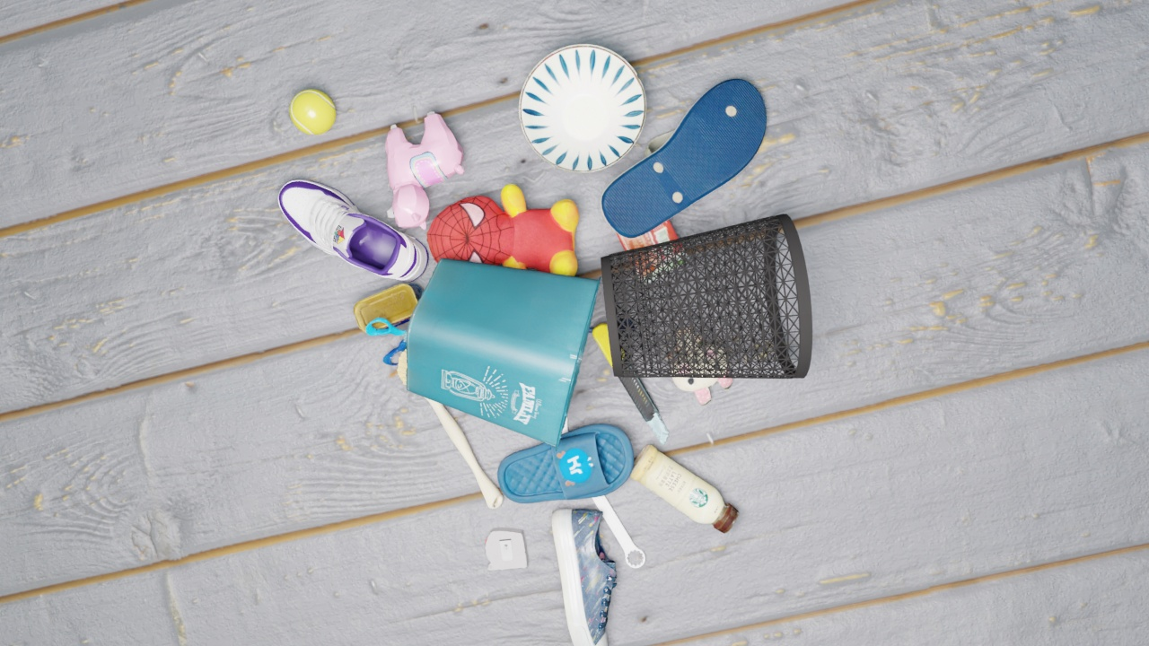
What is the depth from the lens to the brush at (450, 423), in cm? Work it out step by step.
Opposite edges: (398, 356), (501, 505)
Real size parallel to the image plane ≈ 26.6 cm
Size in pixels = √((501 - 398)² + (505 - 356)²) = 181 px
Focal length ≈ 820 px
Depth = focal length · real size / size in pixels = 820 · 26.6 / 181 = 120.5 cm
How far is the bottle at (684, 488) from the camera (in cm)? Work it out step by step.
Opposite edges: (636, 458), (733, 523)
Real size parallel to the image plane ≈ 16.7 cm
Size in pixels = √((733 - 636)² + (523 - 458)²) = 117 px
Depth = focal length · real size / size in pixels = 820 · 16.7 / 117 = 117.0 cm
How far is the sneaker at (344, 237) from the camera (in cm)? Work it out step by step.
Opposite edges: (281, 190), (420, 276)
Real size parallel to the image plane ≈ 23.5 cm
Size in pixels = √((420 - 281)² + (276 - 190)²) = 163 px
Depth = focal length · real size / size in pixels = 820 · 23.5 / 163 = 118.2 cm
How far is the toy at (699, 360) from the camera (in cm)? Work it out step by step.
Opposite edges: (701, 336), (701, 405)
Real size parallel to the image plane ≈ 9.8 cm
Size in pixels = 405 - 336 = 69 px
Depth = focal length · real size / size in pixels = 820 · 9.8 / 69 = 116.5 cm
